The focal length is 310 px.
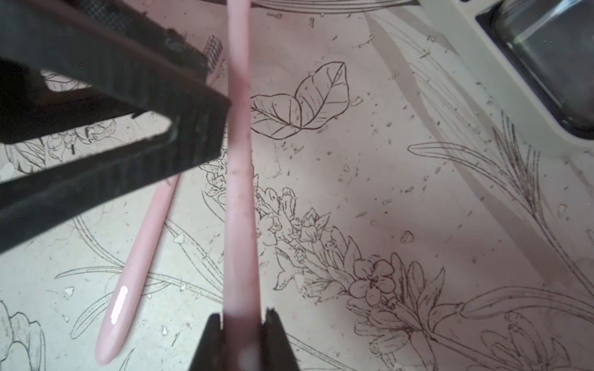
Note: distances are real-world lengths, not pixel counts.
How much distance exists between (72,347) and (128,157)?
0.163 metres

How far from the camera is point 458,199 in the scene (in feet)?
0.569

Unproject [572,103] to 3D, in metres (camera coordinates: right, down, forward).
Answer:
(0.116, -0.034, 0.155)

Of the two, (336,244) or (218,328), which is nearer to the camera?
(218,328)

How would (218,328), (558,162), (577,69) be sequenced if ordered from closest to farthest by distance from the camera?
(218,328) → (577,69) → (558,162)

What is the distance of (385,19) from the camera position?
182 mm

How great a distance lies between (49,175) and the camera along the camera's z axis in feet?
0.203

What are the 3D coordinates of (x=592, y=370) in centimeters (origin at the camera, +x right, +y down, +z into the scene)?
(12.4, 7.3, 16.7)

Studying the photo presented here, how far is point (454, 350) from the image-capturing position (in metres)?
0.168

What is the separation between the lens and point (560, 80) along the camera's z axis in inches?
6.10

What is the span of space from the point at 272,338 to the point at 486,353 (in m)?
0.128

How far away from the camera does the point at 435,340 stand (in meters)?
0.168

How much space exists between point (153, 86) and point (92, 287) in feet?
0.520

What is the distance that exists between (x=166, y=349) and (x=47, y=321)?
0.253 feet

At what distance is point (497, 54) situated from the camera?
0.160 metres

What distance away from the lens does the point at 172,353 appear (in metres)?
0.168

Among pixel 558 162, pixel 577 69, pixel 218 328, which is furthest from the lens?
pixel 558 162

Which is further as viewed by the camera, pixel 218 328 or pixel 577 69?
pixel 577 69

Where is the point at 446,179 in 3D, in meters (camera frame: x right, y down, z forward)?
(0.073, -0.004, 0.174)

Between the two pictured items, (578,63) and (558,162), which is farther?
(558,162)

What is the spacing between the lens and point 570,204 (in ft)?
0.568

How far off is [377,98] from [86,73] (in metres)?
0.152

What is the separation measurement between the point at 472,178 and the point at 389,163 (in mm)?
39
